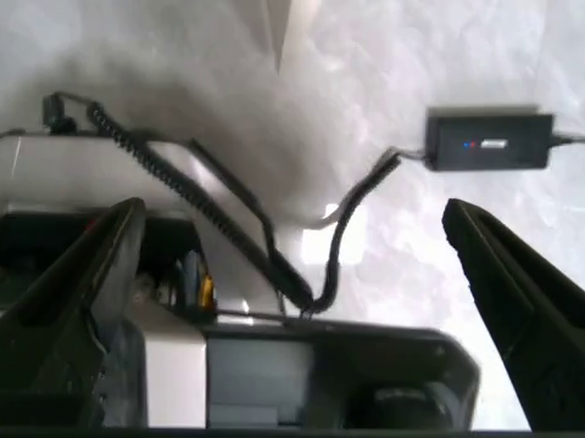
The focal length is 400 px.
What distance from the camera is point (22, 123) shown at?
711 mm

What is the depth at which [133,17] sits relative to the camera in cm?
69.9

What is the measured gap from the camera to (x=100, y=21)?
2.278 feet

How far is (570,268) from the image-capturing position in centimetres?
87.0

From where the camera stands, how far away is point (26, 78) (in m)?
0.693

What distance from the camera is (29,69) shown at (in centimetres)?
69.2

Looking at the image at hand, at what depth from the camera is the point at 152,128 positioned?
2.444 ft

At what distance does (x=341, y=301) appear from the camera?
0.846 m

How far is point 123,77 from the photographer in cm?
72.4
